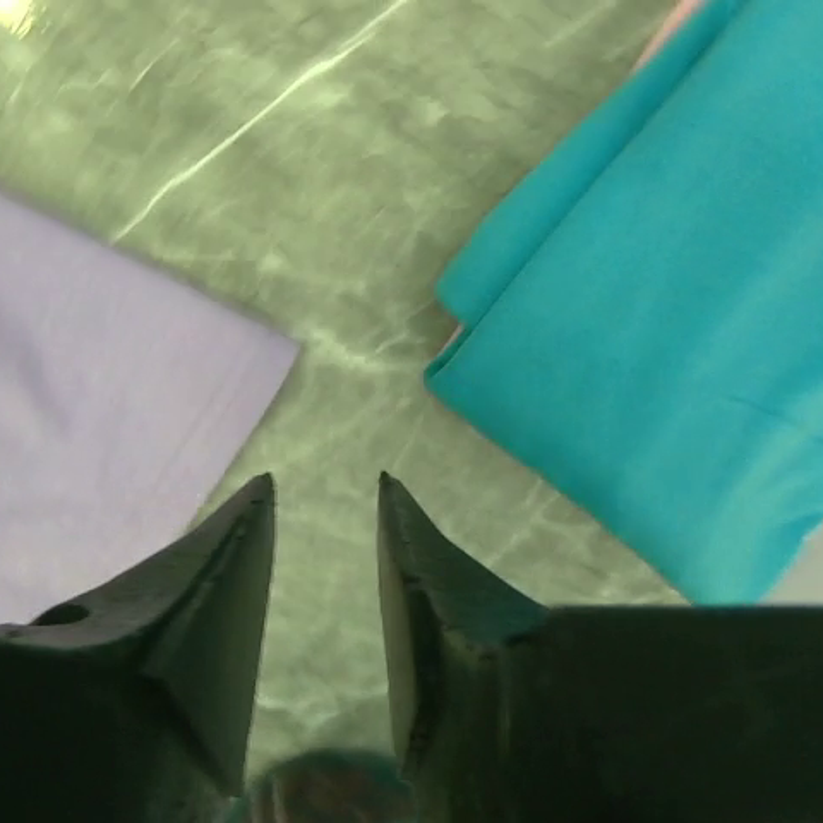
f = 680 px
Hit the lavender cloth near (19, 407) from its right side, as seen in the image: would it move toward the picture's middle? no
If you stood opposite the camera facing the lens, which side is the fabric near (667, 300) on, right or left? left
